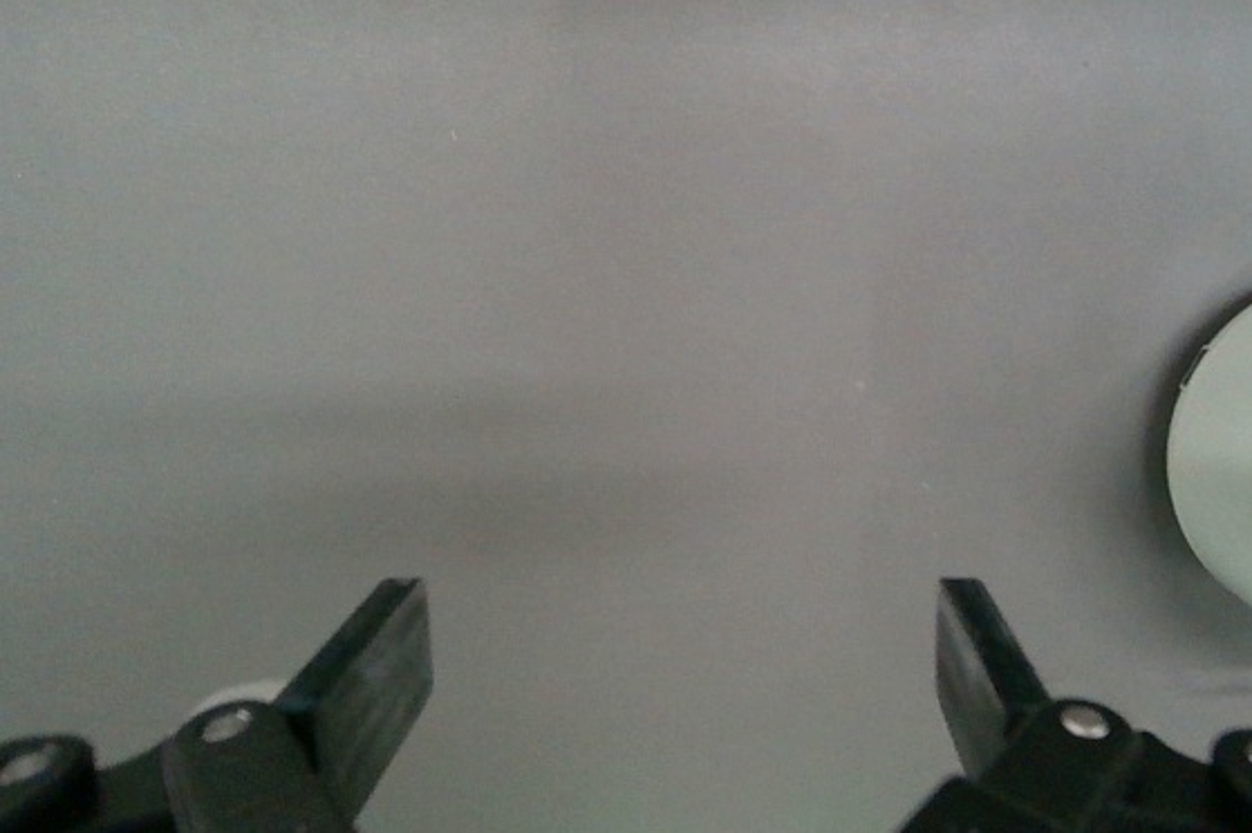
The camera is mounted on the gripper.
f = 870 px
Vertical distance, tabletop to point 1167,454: 16 mm.
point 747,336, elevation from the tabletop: 0 mm.
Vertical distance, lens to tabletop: 563 mm.
